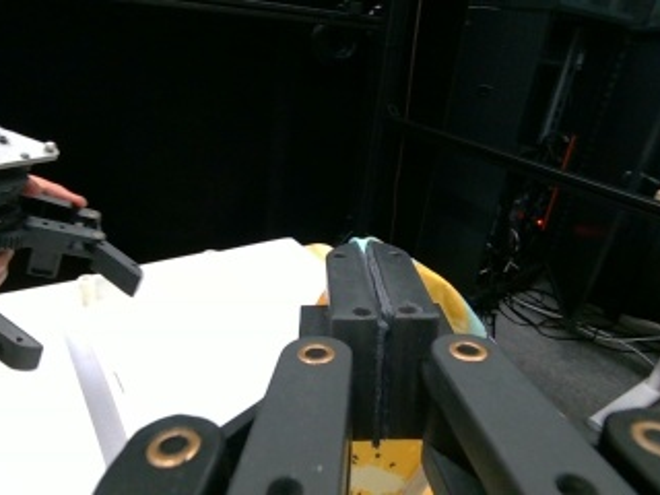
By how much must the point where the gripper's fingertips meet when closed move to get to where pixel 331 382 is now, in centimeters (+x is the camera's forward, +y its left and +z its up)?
(-5.0, 0.8, -1.2)

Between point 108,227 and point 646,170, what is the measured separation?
159.9 cm

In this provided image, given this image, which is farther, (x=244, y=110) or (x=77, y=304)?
(x=244, y=110)

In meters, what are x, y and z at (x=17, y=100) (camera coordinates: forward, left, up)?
(1.029, 0.727, 0.343)

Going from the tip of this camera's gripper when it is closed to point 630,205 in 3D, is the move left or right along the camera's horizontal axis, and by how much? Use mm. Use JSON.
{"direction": "right", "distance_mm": 652}

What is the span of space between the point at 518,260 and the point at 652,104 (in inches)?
31.71

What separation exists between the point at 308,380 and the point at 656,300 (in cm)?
220.0

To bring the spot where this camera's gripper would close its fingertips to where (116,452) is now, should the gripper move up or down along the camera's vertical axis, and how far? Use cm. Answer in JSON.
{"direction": "down", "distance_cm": 16.9}

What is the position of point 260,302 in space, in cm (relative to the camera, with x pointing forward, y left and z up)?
(57.9, 8.9, -7.1)

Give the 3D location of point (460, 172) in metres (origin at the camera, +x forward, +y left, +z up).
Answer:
(1.570, -0.457, 0.263)

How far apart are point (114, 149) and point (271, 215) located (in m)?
0.545

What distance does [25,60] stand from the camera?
1.006 m

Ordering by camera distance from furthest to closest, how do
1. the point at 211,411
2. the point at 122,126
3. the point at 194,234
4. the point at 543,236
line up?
the point at 543,236 > the point at 194,234 > the point at 122,126 > the point at 211,411

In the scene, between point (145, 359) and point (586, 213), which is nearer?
point (145, 359)

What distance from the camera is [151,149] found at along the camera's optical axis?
1.242 m

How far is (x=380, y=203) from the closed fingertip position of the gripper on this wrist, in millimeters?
1544

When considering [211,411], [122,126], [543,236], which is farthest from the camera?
[543,236]

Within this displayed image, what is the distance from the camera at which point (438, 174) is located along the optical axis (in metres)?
1.597

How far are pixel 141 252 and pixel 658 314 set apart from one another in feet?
6.509

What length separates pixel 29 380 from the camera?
1.424ft

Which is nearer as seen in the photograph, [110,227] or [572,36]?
[110,227]

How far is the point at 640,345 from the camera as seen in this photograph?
1.724m

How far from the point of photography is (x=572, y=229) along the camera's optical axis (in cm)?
180.6

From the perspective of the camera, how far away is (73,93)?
1082 millimetres

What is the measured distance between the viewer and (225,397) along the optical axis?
0.448 meters

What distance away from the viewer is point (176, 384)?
1.492 feet

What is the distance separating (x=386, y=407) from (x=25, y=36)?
1.245 m
